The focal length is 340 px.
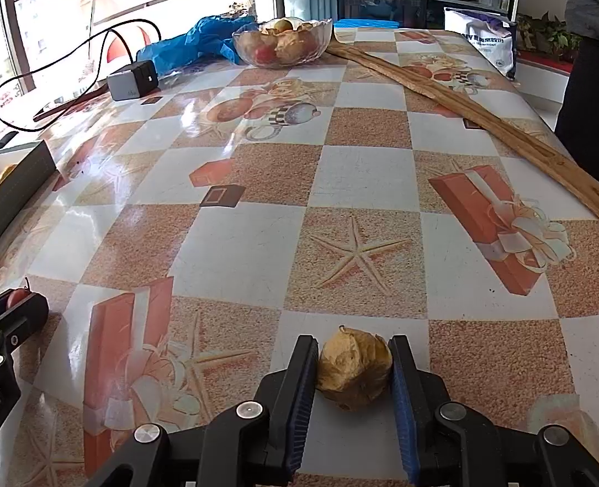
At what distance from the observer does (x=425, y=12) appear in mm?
1345

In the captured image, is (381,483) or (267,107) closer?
(381,483)

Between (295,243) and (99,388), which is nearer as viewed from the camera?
(99,388)

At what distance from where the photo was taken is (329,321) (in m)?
0.134

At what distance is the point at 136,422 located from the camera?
0.111 m

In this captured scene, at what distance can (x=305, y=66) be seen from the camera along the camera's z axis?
36.3cm

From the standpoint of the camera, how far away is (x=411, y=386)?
0.263 ft

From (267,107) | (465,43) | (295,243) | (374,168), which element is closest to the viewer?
(295,243)

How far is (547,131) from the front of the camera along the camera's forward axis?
221 mm

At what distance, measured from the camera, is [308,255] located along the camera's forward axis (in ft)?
0.525

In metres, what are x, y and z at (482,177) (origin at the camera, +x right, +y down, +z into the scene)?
(0.113, -0.043, 0.189)

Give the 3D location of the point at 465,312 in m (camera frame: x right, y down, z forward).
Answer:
(0.069, 0.029, 0.128)

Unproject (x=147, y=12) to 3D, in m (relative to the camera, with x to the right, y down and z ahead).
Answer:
(-0.916, -1.295, 1.470)

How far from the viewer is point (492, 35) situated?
3.716 feet

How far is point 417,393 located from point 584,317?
104mm

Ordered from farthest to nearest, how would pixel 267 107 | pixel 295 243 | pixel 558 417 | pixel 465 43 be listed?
pixel 465 43 → pixel 267 107 → pixel 295 243 → pixel 558 417

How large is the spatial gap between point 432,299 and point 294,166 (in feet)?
0.398

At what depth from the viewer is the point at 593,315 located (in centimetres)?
11.1

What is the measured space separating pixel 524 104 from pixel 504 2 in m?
1.632

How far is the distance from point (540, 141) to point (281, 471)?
25.3 cm

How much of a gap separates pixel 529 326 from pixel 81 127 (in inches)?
18.54

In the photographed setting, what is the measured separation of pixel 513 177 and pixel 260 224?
0.160 m

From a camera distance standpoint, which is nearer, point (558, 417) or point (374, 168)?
point (558, 417)
